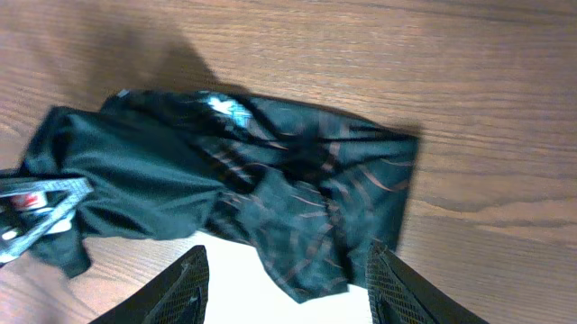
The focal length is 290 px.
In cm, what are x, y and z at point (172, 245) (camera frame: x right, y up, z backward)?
(-14.7, -11.0, -37.9)

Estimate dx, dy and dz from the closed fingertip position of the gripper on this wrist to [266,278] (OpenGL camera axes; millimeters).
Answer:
(-23, -108, -257)

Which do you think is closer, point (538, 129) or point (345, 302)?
point (538, 129)

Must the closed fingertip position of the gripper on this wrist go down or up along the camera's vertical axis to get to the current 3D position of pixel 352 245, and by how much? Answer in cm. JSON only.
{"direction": "down", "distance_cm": 5.6}

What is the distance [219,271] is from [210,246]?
0.034 meters

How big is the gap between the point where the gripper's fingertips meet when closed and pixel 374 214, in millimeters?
221

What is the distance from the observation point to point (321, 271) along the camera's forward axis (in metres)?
0.319

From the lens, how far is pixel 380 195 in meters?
0.292

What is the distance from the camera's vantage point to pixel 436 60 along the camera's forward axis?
0.270m

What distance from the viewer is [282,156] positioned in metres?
0.314

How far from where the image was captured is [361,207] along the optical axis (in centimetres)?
29.7

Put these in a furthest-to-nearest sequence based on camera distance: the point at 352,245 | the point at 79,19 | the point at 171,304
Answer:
the point at 79,19 → the point at 352,245 → the point at 171,304

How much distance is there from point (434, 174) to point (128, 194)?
11.45 inches

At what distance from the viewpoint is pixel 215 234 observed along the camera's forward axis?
35.4 centimetres

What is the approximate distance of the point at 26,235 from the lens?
0.237 m

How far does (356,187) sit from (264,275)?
0.520ft

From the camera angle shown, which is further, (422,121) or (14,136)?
(14,136)

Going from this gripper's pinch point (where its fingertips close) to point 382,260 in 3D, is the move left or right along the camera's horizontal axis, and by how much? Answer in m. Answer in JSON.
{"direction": "right", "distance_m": 0.028}

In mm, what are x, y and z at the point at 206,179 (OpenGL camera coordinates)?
(-82, -20, -299)

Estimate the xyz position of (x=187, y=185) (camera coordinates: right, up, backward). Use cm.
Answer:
(-10.0, -2.6, -29.5)

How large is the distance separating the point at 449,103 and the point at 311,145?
0.449ft

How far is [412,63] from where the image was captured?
0.905 ft

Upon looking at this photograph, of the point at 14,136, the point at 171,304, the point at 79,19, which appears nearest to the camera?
the point at 171,304

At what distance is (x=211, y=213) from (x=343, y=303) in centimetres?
18.3

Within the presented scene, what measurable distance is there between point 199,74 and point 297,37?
119 mm

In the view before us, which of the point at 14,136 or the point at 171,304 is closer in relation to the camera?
the point at 171,304

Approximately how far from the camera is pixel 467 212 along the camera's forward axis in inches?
11.20
